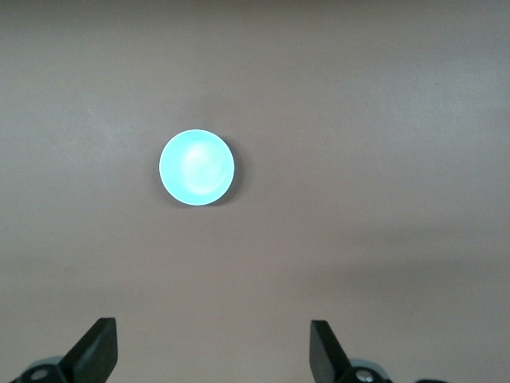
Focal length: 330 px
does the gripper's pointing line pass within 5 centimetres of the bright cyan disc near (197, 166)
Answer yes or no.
no

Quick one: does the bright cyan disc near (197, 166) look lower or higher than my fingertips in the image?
higher

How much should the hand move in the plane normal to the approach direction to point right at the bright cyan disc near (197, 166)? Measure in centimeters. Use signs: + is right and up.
-5.6, 8.1

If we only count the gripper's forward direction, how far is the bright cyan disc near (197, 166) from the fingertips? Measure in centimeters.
41.5

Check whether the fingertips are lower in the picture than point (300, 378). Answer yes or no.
no

